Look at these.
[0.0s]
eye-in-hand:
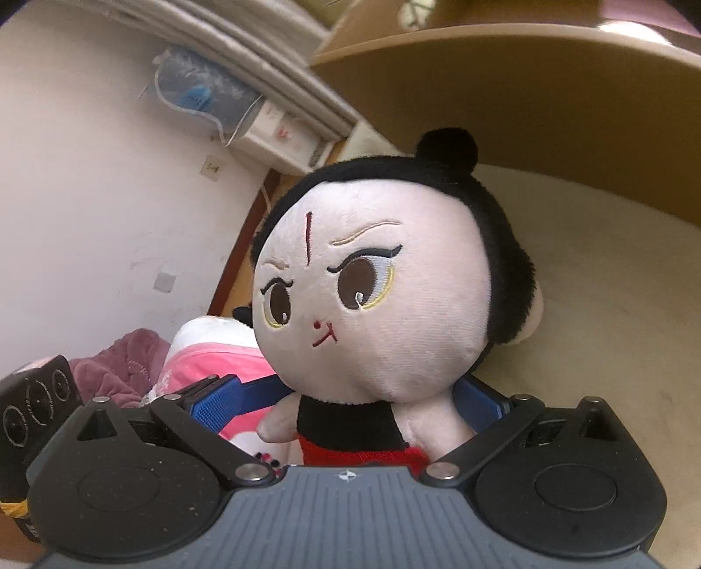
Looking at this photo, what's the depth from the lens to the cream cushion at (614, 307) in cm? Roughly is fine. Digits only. 14
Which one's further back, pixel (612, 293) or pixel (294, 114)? pixel (294, 114)
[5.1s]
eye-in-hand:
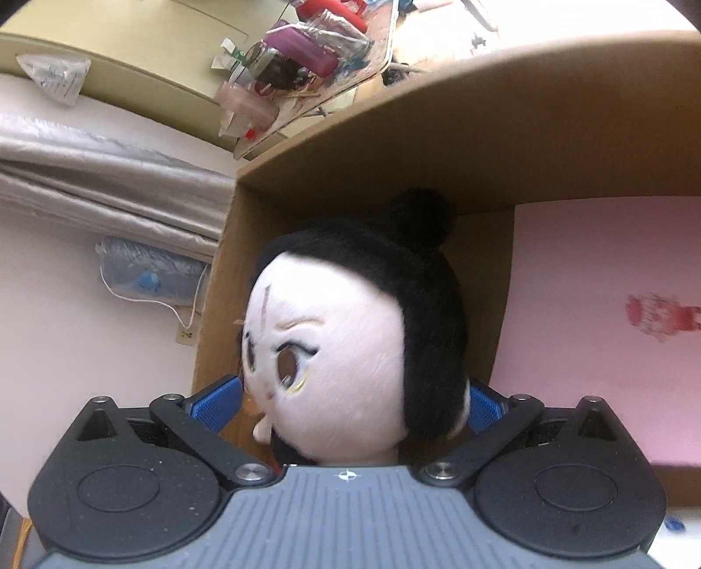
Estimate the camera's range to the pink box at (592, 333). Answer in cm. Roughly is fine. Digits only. 12
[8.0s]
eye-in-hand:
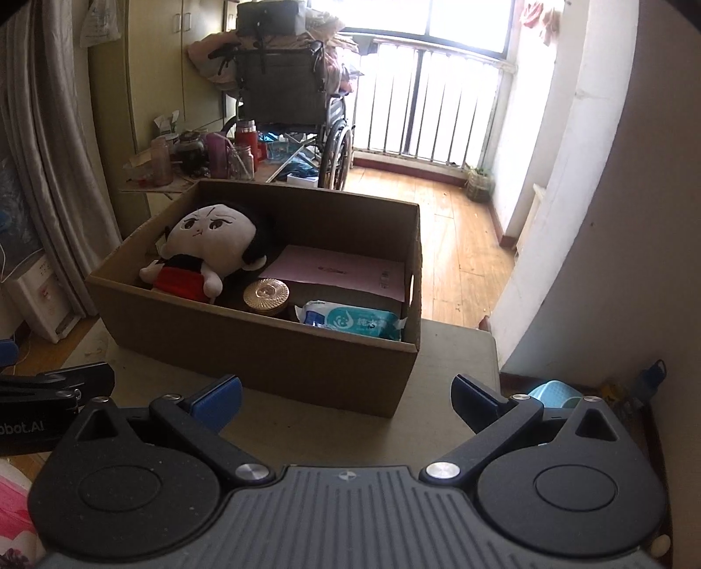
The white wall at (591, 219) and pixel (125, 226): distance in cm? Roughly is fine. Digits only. 174
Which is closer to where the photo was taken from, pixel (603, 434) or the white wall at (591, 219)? pixel (603, 434)
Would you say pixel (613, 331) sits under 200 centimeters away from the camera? yes
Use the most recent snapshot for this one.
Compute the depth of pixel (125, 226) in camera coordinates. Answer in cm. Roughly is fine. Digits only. 125
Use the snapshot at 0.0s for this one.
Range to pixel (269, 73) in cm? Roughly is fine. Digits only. 80
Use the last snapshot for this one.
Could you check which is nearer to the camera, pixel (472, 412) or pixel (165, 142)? pixel (472, 412)
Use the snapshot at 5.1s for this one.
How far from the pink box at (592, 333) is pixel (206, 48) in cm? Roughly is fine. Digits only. 125
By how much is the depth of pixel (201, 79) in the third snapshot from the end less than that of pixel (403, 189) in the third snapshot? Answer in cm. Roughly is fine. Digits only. 152
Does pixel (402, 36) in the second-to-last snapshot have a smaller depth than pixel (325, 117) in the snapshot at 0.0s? no
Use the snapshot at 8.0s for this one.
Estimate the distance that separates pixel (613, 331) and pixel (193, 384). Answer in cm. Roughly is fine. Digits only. 112
